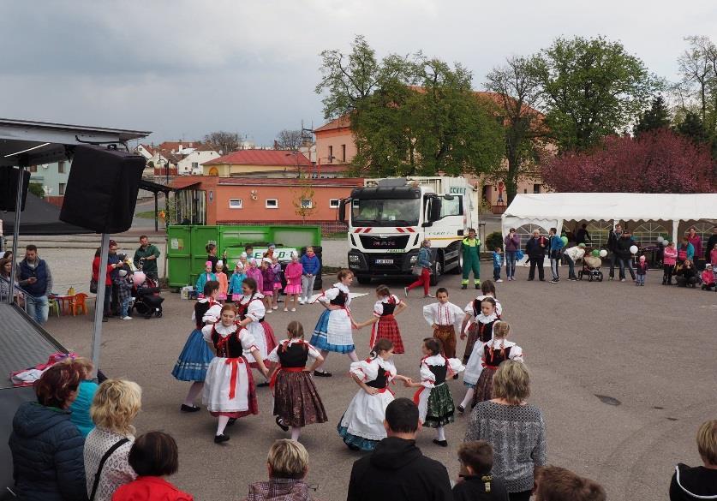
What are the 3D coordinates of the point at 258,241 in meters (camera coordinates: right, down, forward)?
(-3.07, -0.26, 22.62)

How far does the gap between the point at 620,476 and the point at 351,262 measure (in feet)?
52.3

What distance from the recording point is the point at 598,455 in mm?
8016

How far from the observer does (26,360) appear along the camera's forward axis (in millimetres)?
7000

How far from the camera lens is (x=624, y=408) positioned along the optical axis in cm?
1000

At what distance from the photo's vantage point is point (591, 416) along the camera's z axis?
9.55 m

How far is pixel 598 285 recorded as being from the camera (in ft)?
80.3

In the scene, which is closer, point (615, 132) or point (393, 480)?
point (393, 480)

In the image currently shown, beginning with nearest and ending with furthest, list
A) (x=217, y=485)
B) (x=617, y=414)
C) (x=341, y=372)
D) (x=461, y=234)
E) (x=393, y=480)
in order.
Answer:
(x=393, y=480), (x=217, y=485), (x=617, y=414), (x=341, y=372), (x=461, y=234)

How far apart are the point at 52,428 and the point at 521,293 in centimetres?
1892

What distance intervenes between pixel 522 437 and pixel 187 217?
51.4m

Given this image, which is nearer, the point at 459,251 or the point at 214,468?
the point at 214,468

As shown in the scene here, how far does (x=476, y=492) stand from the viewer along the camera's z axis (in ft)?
14.0

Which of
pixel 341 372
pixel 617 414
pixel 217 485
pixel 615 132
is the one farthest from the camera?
pixel 615 132

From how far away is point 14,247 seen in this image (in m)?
9.94

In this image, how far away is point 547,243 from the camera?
26500 mm

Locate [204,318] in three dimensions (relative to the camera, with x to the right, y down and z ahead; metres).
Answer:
(-1.89, 0.83, 9.05)

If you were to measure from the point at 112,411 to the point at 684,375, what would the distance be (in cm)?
1011

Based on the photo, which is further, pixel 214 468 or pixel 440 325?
pixel 440 325

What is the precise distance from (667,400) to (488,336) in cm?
291

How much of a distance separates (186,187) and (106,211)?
152 ft

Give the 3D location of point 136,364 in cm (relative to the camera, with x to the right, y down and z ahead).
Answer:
(-369, 190, 1227)

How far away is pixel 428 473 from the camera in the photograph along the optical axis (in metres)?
3.97
